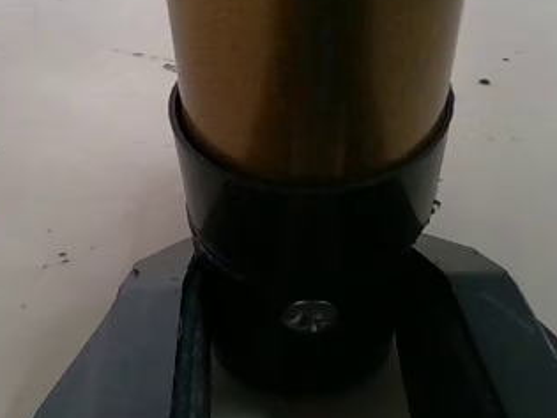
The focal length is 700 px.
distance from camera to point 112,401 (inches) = 2.5
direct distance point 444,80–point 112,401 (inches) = 1.7
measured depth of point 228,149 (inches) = 2.6
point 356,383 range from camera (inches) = 3.7
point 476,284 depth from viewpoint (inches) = 3.0
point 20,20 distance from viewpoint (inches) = 5.9
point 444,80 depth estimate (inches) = 2.7
